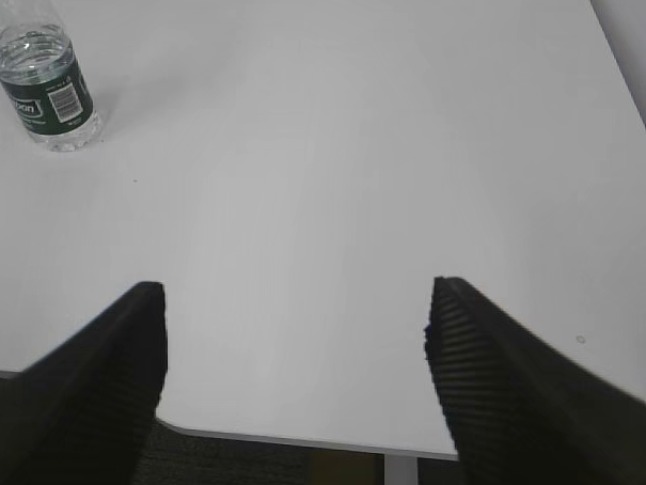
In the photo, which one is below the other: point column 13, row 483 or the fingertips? Point column 13, row 483
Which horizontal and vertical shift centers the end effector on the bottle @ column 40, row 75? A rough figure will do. 7 inches left, 0 inches up
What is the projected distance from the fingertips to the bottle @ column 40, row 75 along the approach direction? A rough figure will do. Approx. 11 inches
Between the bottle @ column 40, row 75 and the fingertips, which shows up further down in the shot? The fingertips
